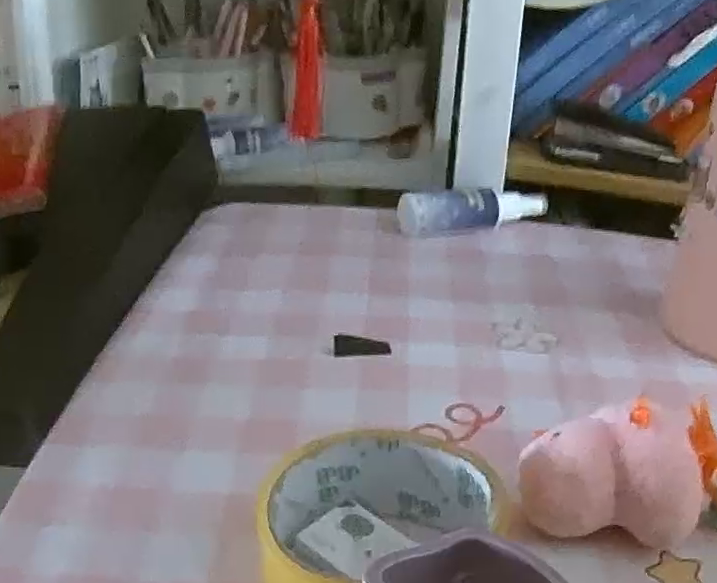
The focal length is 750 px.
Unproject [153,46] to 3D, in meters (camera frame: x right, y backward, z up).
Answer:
(-0.222, -0.762, 0.272)

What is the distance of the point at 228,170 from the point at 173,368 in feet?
1.006

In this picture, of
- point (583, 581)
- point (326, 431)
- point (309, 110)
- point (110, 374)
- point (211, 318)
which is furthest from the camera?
point (309, 110)

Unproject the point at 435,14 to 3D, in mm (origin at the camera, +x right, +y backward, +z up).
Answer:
(73, -759, 299)

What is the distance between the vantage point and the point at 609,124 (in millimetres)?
619

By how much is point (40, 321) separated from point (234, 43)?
0.419 meters

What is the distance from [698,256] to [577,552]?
8.56 inches

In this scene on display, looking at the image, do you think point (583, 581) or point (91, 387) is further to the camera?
point (91, 387)

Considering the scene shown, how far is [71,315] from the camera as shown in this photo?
0.409 m

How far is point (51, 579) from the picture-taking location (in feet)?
0.890

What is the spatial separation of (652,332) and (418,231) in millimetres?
187

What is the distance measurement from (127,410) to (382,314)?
16.5 centimetres

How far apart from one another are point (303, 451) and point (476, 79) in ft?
1.223

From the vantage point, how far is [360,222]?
0.580 m

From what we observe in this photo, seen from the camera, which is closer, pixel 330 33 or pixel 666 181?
pixel 666 181

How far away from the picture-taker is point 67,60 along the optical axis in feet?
2.307

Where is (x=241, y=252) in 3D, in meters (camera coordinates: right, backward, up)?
(-0.083, -0.531, 0.029)

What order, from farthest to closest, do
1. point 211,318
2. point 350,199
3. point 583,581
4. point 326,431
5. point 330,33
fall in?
1. point 330,33
2. point 350,199
3. point 211,318
4. point 326,431
5. point 583,581

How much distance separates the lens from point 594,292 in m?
0.495

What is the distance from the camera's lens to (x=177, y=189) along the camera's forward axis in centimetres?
55.4

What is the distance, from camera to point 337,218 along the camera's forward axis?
0.588 m

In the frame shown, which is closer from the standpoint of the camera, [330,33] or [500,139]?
[500,139]

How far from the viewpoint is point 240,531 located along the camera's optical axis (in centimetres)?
29.7
